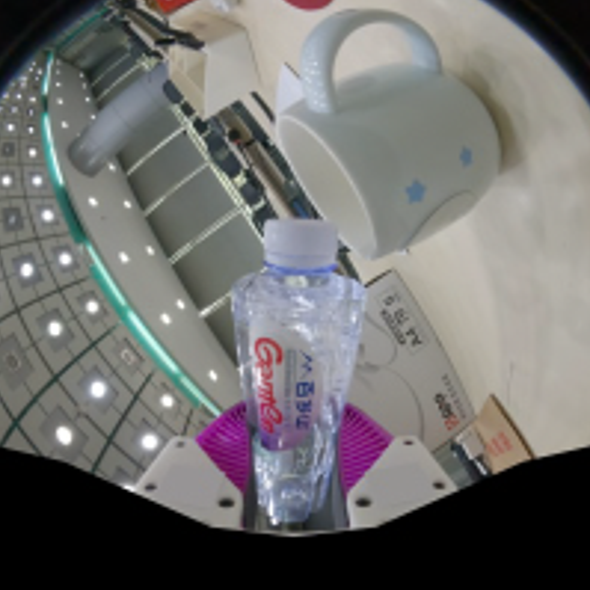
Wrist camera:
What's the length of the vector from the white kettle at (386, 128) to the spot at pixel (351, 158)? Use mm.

19 mm

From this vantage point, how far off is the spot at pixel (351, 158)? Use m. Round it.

0.07 m

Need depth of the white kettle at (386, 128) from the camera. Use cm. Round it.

7 cm

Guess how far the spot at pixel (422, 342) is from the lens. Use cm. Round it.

37 cm

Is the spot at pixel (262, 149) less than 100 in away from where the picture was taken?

yes

